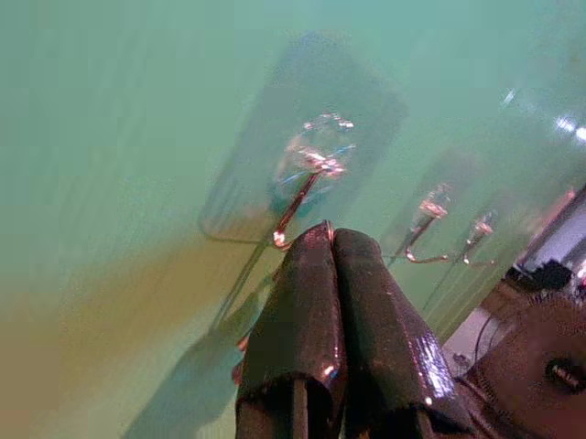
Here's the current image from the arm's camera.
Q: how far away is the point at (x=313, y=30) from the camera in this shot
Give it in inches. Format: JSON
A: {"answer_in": 3.3}
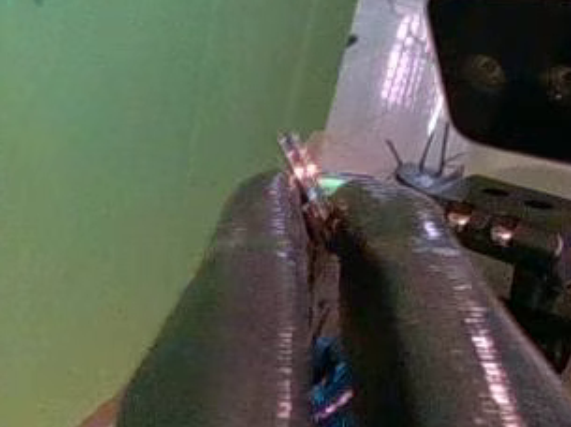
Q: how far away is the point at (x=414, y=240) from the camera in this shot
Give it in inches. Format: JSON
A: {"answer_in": 3.1}
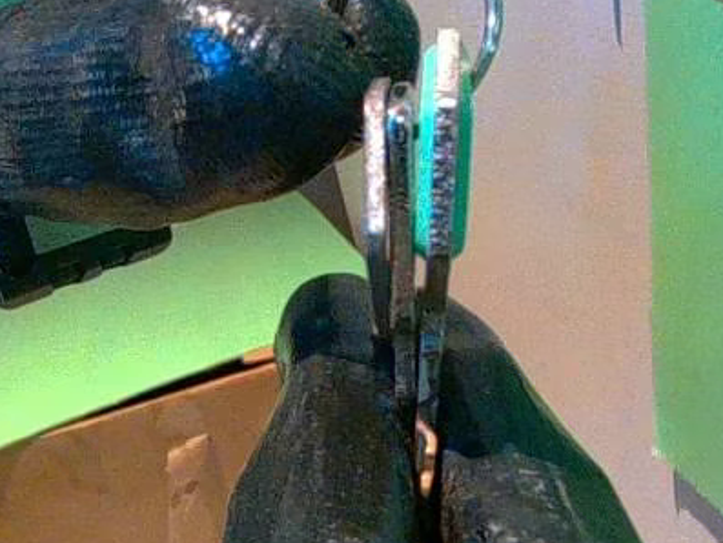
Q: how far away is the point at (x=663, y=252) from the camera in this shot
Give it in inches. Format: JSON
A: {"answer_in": 12.2}
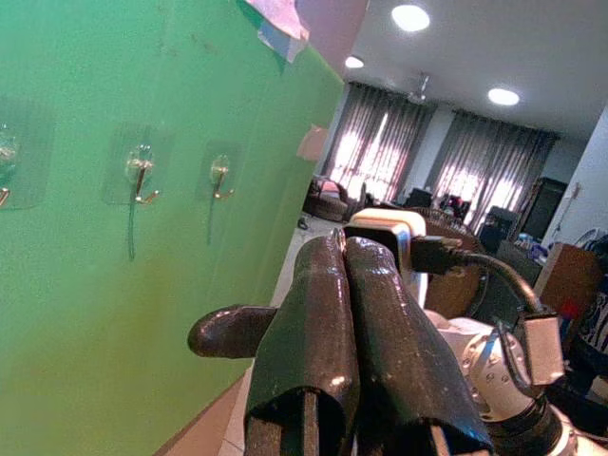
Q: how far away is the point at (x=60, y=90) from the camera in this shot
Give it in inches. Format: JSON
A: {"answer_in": 8.2}
